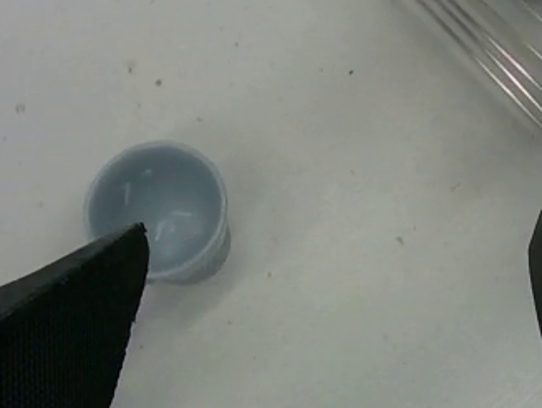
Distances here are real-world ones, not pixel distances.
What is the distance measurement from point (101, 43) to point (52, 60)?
4.1 cm

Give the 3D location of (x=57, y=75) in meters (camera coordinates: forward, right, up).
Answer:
(0.544, -0.169, 0.104)

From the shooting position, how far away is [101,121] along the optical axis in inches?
20.85

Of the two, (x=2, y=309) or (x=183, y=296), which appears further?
(x=183, y=296)

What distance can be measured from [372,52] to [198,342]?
267 mm

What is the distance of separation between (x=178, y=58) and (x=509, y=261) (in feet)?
1.019

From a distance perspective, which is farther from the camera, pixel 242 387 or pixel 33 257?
pixel 33 257

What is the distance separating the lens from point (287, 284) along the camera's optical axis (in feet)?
1.585

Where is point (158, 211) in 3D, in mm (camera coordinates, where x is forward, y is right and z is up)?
(468, -76, -5)

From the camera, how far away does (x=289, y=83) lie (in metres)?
0.528

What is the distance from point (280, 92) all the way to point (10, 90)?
21.3 cm

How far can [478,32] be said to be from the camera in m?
0.529

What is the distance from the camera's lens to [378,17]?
0.539m

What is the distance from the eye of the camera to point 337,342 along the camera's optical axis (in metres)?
0.469

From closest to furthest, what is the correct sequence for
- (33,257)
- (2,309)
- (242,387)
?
(2,309)
(242,387)
(33,257)

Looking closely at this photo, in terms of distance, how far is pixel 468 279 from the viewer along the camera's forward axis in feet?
1.554

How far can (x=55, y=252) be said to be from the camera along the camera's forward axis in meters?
0.503
